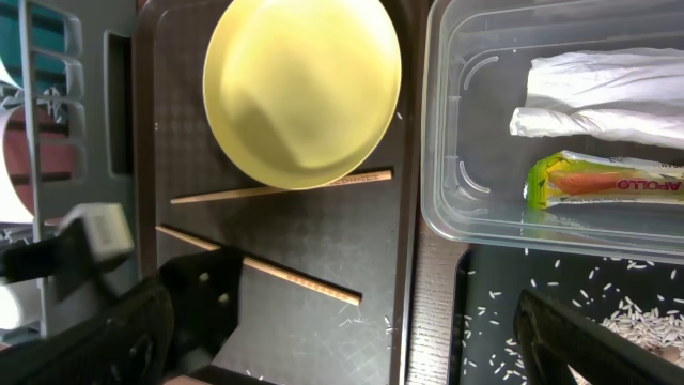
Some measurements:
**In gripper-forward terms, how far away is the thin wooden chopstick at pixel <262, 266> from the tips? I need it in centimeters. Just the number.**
21

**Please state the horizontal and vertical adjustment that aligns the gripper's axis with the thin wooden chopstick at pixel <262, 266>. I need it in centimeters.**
8 to the left / 14 down

